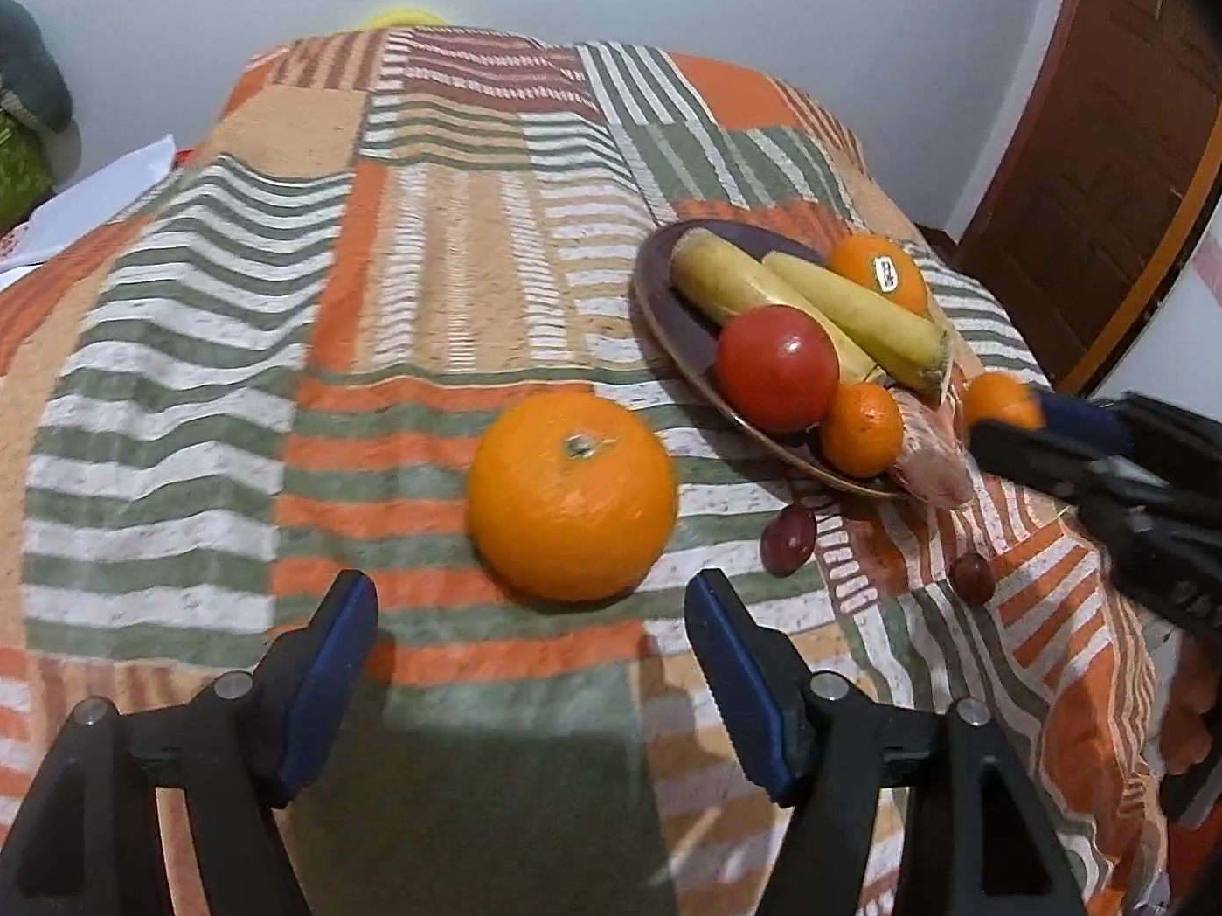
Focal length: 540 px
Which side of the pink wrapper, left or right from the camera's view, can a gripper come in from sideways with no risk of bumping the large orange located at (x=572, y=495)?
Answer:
right
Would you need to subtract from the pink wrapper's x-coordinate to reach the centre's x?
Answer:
yes
